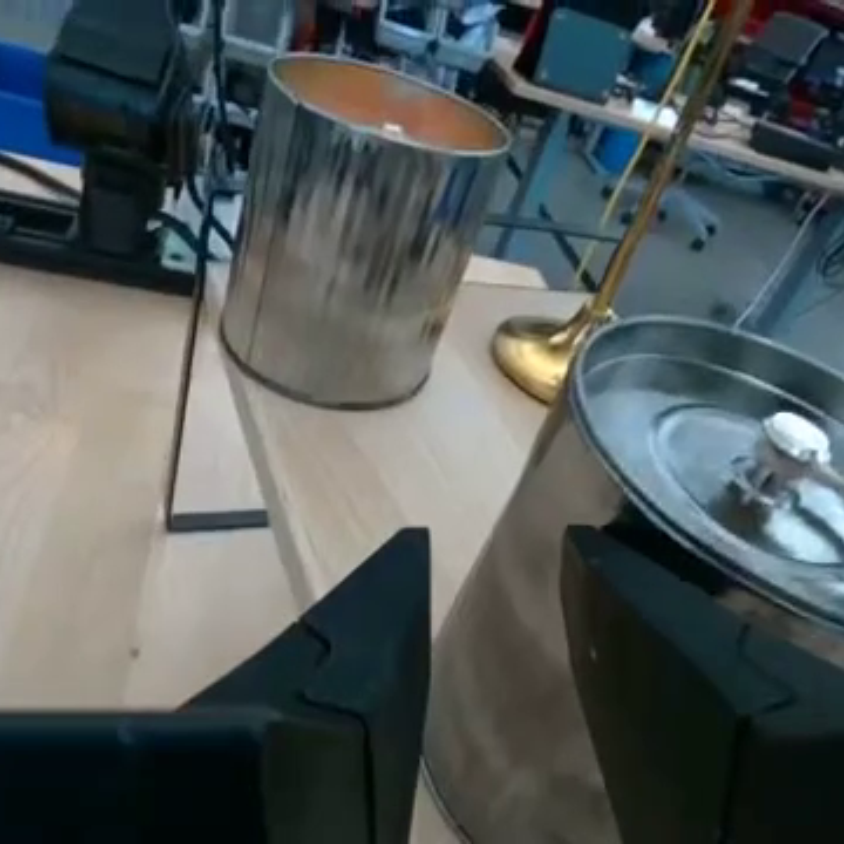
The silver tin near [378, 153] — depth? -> around 7.8 inches
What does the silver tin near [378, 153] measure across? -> around 2.7 inches
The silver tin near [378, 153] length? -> around 4.4 inches
